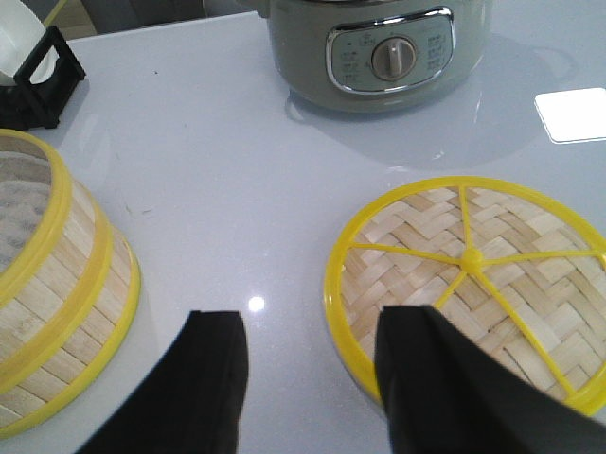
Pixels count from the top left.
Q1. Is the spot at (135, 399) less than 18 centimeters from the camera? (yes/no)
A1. yes

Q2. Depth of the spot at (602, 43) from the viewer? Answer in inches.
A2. 21.4

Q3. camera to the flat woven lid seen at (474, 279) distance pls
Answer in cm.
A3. 33.2

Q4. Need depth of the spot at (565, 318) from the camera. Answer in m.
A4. 0.315

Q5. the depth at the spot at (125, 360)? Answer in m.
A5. 0.381

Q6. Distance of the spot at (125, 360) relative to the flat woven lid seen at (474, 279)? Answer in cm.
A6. 27.9

